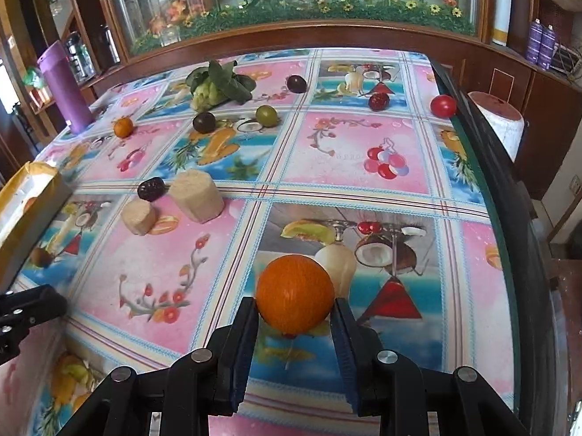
Which is at a greater distance from the camera, the large orange at pixel (294, 289) or the tan chunk at pixel (193, 191)? Answer in a sentence.
Between the large orange at pixel (294, 289) and the tan chunk at pixel (193, 191), the more distant from the lens is the tan chunk.
Width of the large orange at pixel (294, 289) greater than 2 cm? (Y/N)
Y
How far is it from the large orange at pixel (294, 289) over to the tan chunk at pixel (193, 191)? (Unit: cm) Answer in a sentence.
The direct distance between the large orange at pixel (294, 289) and the tan chunk at pixel (193, 191) works out to 11.4 cm.
